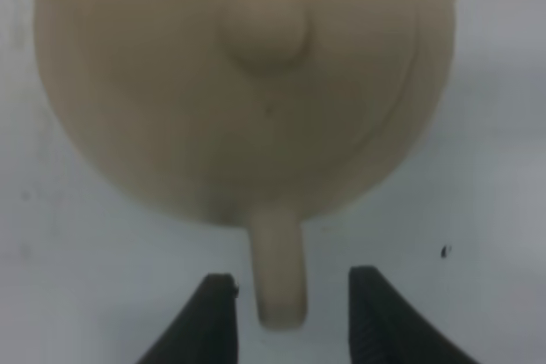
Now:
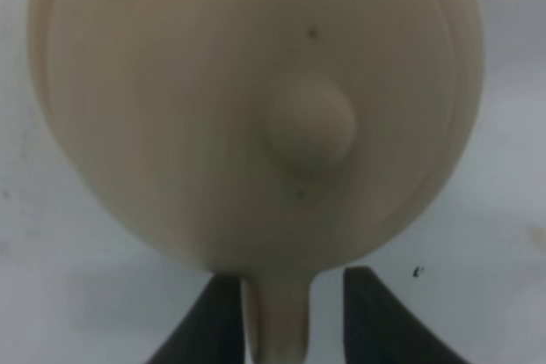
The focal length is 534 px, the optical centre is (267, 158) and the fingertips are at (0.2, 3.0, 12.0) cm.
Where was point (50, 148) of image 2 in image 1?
[62, 146]
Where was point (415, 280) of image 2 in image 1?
[443, 261]
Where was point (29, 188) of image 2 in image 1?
[46, 188]
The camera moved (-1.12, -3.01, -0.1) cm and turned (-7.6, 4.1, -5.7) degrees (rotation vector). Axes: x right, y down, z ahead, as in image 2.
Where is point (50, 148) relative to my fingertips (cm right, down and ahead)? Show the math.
In image 1: (62, 146)
Lens distortion: small
With the camera's turn undone = (62, 146) rotated by (7.6, -4.1, 5.7) degrees = (19, 50)
Disparity in y = 50 − 148 = -98 px
Pixels from centre = 50 − 158 = -108 px
Depth = (focal length × move down − pixels from centre × move ahead) ÷ disparity = (534 × (-3.01) − (-108) × (-0.1)) ÷ (-98) = (-1607.34 − 10.8) ÷ (-98) = -1618.14 ÷ (-98) = 16.5 cm
Right of the camera = (x − centre x) × depth ÷ focal length = (50 − 267) × 16.5 ÷ 534 = -6.7 cm
Down from the camera = (y − centre y) × depth ÷ focal length = (148 − 158) × 16.5 ÷ 534 = -0.3 cm
From the fingertips = (right, down, depth) − fingertips = (-6.7, -0.3, 16.5) − (0.2, 3.0, 12.0) = (-6.9, -3.3, 4.5) cm
Between the fingers? no
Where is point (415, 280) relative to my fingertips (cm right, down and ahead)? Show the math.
In image 1: (443, 261)
Lens distortion: small
With the camera's turn undone = (443, 261) rotated by (7.6, -4.1, 5.7) degrees = (392, 202)
Disparity in y = 202 − 280 = -78 px
Pixels from centre = 202 − 158 = 44 px
Depth = (focal length × move down − pixels from centre × move ahead) ÷ disparity = (534 × (-3.01) − 44 × (-0.1)) ÷ (-78) = (-1607.34 − (-4.4)) ÷ (-78) = -1602.94 ÷ (-78) = 20.6 cm
Right of the camera = (x − centre x) × depth ÷ focal length = (415 − 267) × 20.6 ÷ 534 = 5.7 cm
Down from the camera = (y − centre y) × depth ÷ focal length = (280 − 158) × 20.6 ÷ 534 = 4.7 cm
From the fingertips = (right, down, depth) − fingertips = (5.7, 4.7, 20.6) − (0.2, 3.0, 12.0) = (5.5, 1.7, 8.6) cm
Between the fingers? no
